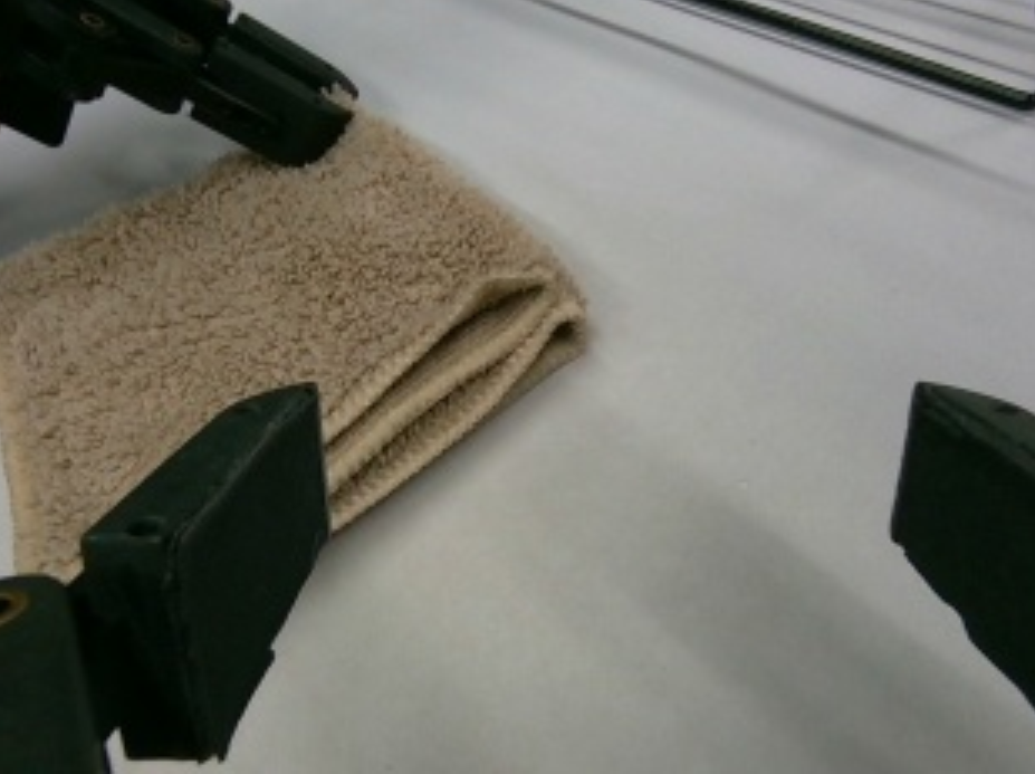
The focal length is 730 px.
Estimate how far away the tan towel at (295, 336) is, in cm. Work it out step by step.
True size ≈ 13.5 cm
Endpoints: (9, 467), (524, 232)
Size in the image = √((524 - 9)² + (467 - 232)²) = 566 px
Distance from the camera = focal length × true size / size in the image = 730 × 13.5 / 566 = 17.4 cm
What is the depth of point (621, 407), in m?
0.17
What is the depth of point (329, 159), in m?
0.21
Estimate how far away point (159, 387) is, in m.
0.18
